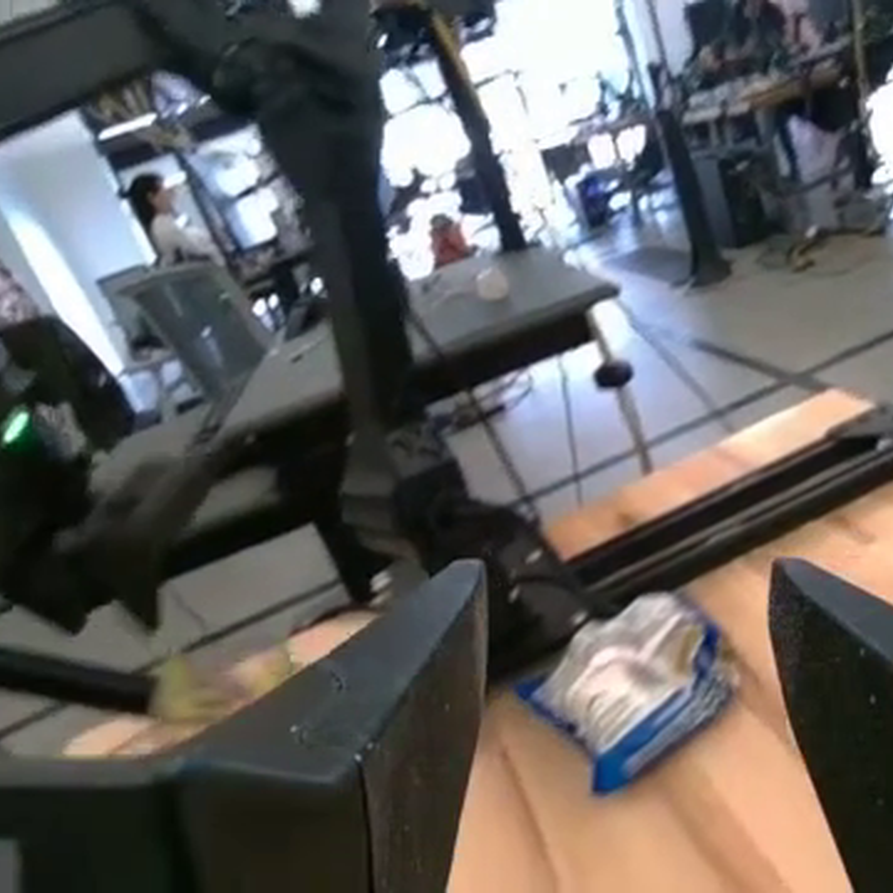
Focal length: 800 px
Query: More than 10 inches wide: is that true of the blue-white Maruchan packet at (636, 690)?
Result: no
